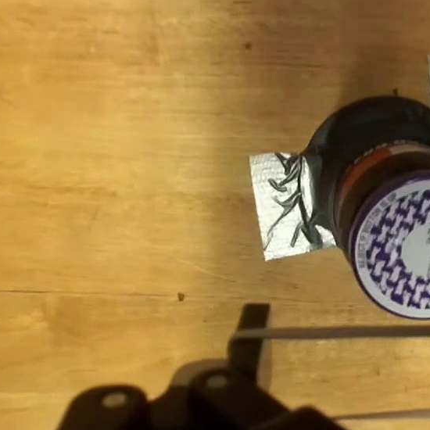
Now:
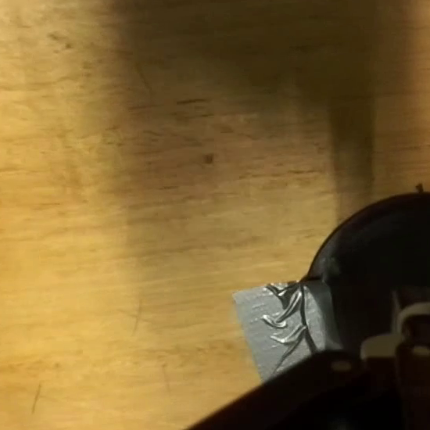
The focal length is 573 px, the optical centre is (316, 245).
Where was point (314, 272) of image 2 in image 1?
[311, 146]
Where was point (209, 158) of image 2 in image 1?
[248, 45]
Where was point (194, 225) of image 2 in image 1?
[230, 95]
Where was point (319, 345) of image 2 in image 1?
[308, 210]
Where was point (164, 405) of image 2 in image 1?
[185, 245]
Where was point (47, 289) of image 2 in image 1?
[119, 129]
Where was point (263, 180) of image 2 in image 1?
[283, 67]
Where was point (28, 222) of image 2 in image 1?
[117, 74]
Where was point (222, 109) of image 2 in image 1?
[262, 10]
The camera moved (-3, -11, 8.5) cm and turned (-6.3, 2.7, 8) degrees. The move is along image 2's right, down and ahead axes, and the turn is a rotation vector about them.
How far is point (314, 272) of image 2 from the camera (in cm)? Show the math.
Match in image 1: (311, 146)
Lens distortion: small
With the camera's turn undone = (311, 146) rotated by (6.3, -2.7, -8) degrees = (265, 83)
Shift in y = 83 − 272 = -189 px
Pixels from centre = 83 − 245 = -162 px
Depth = (focal length × move down − pixels from centre × move ahead) ÷ shift = (573 × (-11) − (-162) × 8.5) ÷ (-189) = (-6303 − (-1377)) ÷ (-189) = -4926 ÷ (-189) = 26.1 cm
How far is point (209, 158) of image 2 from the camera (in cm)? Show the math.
Match in image 1: (248, 45)
Lens distortion: small
With the camera's turn undone = (248, 45) rotated by (6.3, -2.7, -8) degrees = (183, -16)
Shift in y = -16 − 158 = -174 px
Pixels from centre = -16 − 245 = -261 px
Depth = (focal length × move down − pixels from centre × move ahead) ÷ shift = (573 × (-11) − (-261) × 8.5) ÷ (-174) = (-6303 − (-2218.5)) ÷ (-174) = -4084.5 ÷ (-174) = 23.5 cm
